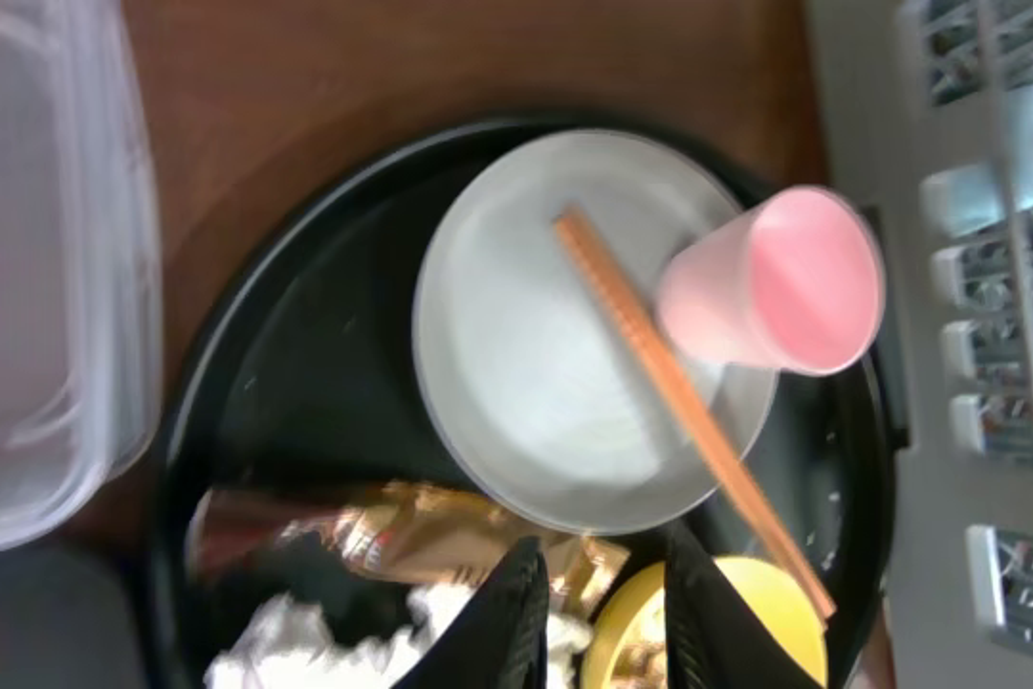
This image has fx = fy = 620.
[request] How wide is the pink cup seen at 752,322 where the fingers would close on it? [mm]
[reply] 99 mm
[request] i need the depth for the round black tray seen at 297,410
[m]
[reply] 0.249 m
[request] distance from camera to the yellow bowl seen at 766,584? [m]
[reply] 0.294 m
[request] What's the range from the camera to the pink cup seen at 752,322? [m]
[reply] 0.242 m
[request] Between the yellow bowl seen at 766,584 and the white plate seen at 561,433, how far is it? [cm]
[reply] 12.1 cm
